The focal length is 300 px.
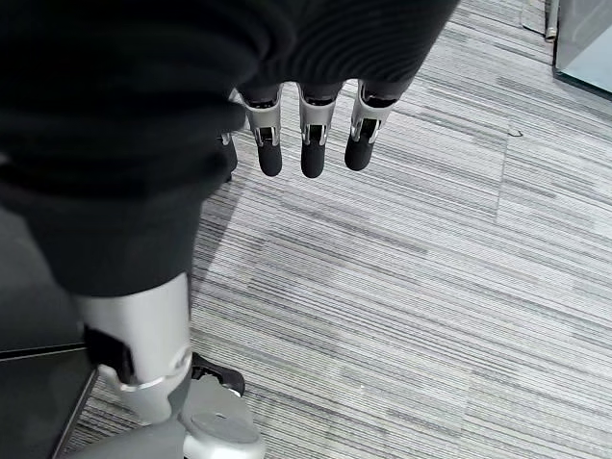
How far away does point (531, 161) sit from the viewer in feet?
2.441

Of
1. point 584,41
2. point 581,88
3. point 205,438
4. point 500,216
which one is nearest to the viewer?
point 205,438

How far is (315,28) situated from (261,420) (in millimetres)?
586

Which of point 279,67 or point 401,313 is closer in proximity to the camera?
point 279,67

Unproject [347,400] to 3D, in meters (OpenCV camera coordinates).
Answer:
(0.075, 0.307, 0.535)

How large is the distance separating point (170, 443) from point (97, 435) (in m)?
0.407

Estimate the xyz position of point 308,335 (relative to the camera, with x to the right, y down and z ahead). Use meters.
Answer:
(0.004, 0.200, 0.565)

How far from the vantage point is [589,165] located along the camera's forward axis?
29.72 inches

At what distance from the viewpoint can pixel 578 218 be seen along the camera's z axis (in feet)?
2.308

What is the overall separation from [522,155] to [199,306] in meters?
0.799

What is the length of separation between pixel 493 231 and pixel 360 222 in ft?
0.941

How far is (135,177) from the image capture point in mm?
55

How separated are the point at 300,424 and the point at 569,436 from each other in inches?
19.26

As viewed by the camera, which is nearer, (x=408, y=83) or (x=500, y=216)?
(x=408, y=83)

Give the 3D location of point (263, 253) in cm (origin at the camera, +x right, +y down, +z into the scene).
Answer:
(-8.7, 4.9, 60.8)

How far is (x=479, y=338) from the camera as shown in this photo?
23.38 inches

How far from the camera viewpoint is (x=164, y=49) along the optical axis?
4.8 cm

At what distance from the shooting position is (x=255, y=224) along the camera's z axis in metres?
0.626

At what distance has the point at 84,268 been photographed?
59 millimetres

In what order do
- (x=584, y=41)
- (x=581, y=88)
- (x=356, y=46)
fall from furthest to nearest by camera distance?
(x=581, y=88)
(x=584, y=41)
(x=356, y=46)

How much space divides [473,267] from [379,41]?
665 mm

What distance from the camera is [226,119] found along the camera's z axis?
0.063m

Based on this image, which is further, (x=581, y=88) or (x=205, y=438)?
(x=581, y=88)
